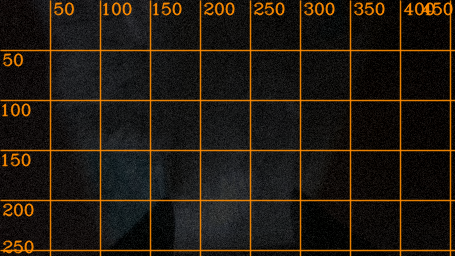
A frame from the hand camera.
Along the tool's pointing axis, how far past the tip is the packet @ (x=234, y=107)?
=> 4.5cm or so.
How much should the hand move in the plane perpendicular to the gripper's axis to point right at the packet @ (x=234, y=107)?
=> 0.5cm right and 2.9cm up to line up with the packet @ (x=234, y=107).
